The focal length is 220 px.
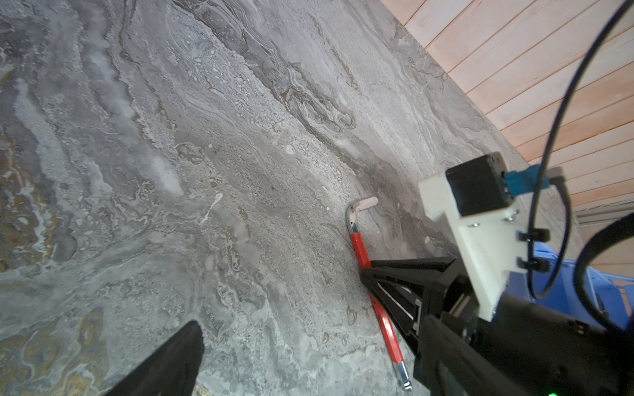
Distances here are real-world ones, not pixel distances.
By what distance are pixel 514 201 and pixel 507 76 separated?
0.529 meters

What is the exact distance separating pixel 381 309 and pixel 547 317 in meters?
0.126

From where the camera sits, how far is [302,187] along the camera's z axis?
0.231 m

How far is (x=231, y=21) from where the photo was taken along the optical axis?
24.3cm

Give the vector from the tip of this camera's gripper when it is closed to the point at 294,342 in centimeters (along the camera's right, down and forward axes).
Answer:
(-1.3, 5.9, 9.4)

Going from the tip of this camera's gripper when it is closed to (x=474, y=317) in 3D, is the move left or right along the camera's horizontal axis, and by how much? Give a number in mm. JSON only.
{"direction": "right", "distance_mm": 99}

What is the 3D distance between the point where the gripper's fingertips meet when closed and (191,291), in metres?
0.112

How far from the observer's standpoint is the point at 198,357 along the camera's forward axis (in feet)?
0.297

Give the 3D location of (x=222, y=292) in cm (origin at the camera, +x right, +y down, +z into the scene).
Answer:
(-6.9, 6.4, 17.2)

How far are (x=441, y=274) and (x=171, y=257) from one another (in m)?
0.201

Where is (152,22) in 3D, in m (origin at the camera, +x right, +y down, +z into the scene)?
(-0.143, -0.153, 0.200)

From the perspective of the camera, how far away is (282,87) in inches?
9.93

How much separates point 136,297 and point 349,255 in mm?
181

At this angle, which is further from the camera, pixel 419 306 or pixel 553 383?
pixel 419 306

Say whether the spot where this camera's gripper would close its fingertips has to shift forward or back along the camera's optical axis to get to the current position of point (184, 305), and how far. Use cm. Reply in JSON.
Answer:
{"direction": "forward", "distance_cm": 6.5}

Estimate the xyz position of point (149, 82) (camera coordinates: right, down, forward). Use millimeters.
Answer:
(-136, -95, 187)

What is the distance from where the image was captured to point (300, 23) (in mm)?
294

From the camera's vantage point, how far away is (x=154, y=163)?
173mm

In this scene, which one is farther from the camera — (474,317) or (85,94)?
(85,94)

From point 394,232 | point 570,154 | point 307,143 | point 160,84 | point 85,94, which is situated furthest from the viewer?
point 570,154

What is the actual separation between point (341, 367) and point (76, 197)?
0.783ft

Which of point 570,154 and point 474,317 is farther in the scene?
point 570,154

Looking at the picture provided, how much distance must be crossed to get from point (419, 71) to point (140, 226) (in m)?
0.484

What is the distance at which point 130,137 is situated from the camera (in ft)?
0.559

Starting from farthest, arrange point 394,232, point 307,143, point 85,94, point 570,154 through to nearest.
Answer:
point 570,154 → point 394,232 → point 307,143 → point 85,94

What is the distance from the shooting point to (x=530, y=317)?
0.136 m

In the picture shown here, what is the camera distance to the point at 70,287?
135 mm
